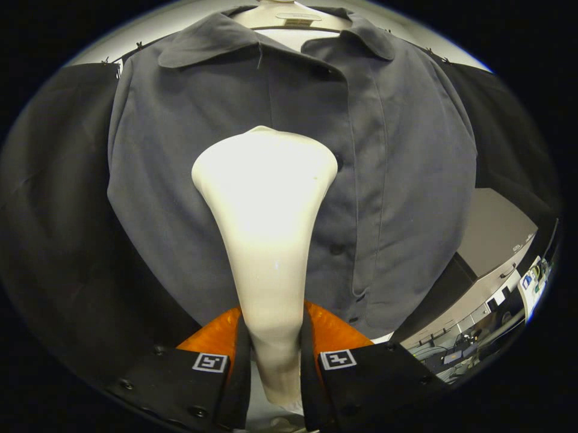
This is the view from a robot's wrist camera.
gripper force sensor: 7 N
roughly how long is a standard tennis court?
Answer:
about 24 metres
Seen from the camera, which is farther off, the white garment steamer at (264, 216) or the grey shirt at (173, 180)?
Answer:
The grey shirt.
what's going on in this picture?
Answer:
a gripper with orange parts is holding a smooth white device up in front of a collared garment on a hanger.
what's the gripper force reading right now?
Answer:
the gripper force is reading 7 N.
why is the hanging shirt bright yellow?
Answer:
it's not yellow, it's dark grey
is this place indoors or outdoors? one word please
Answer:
indoors
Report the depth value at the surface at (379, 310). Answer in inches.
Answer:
10.7 inches.
